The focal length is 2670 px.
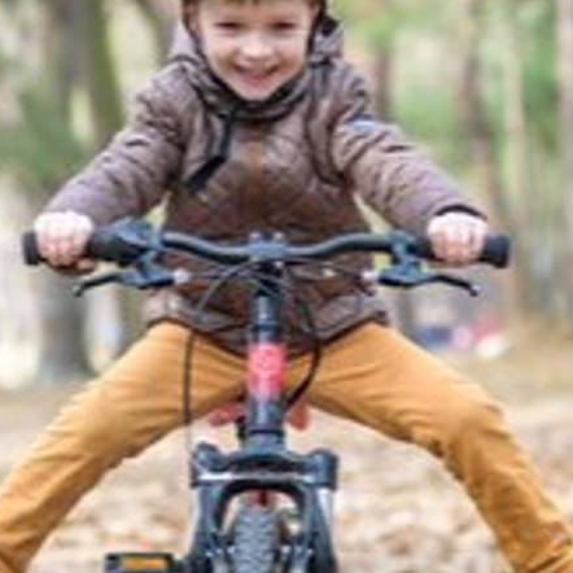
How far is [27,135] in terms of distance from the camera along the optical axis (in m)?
37.3

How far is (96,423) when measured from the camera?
5.61 meters

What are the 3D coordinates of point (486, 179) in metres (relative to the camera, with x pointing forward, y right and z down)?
(40.97, 3.07, -1.64)

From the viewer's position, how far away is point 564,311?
46813 millimetres

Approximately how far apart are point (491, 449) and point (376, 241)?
2.03 feet

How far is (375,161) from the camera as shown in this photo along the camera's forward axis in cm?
557

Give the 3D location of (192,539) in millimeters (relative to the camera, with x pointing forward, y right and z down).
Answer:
(5330, -187, 506)

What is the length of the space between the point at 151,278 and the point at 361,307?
0.63m

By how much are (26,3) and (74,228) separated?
39.8 m

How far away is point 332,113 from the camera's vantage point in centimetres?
573

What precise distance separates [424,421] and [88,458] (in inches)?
28.0

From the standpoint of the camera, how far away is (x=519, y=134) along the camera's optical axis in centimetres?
4517

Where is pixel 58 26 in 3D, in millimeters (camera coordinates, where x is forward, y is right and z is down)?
(37690, -3217, -3676)

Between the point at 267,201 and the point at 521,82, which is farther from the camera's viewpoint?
the point at 521,82

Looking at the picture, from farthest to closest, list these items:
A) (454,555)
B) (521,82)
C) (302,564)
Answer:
1. (521,82)
2. (454,555)
3. (302,564)

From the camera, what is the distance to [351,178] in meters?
5.68

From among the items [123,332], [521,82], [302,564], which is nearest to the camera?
[302,564]

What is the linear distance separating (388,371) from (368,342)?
91mm

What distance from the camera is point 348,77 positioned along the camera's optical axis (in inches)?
228

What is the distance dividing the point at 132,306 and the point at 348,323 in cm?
2397

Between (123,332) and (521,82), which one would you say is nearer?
(123,332)

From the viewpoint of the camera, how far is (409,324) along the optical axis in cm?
4622
